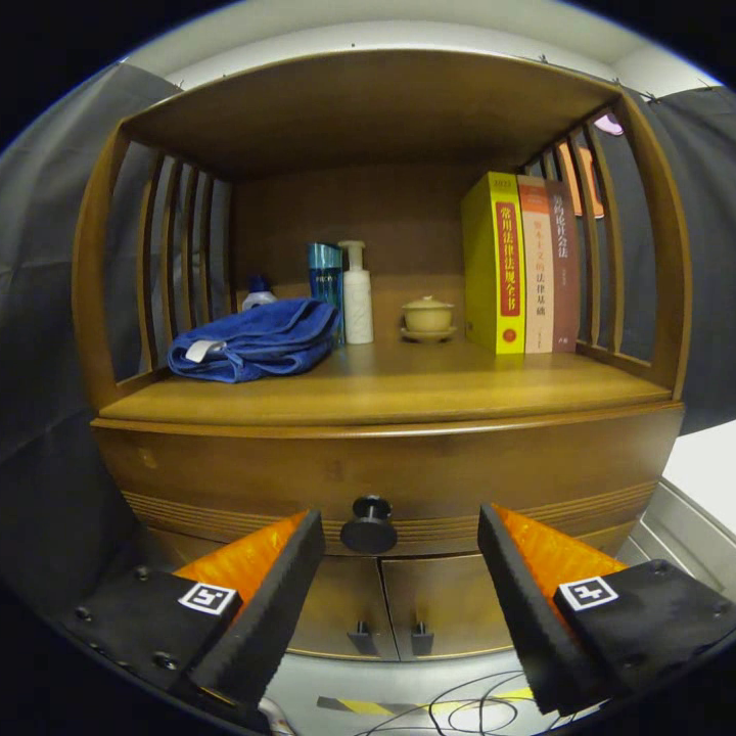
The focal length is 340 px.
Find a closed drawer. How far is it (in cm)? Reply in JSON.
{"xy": [394, 474], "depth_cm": 23.1}
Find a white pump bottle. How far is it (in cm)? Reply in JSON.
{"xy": [355, 291], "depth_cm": 50.0}
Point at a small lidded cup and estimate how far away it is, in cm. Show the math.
Pixel: (429, 314)
Opposite edges: (401, 319), (452, 319)
Size in the image = 452 - 401 = 51 px
Actual size ≈ 7.7 cm
Distance = focal length · actual size / size in the image = 340 · 7.7 / 51 = 51.3 cm
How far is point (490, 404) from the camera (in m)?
0.234
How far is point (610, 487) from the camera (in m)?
0.242
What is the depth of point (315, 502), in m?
0.236
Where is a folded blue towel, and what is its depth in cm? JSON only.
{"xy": [255, 343], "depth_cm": 32.0}
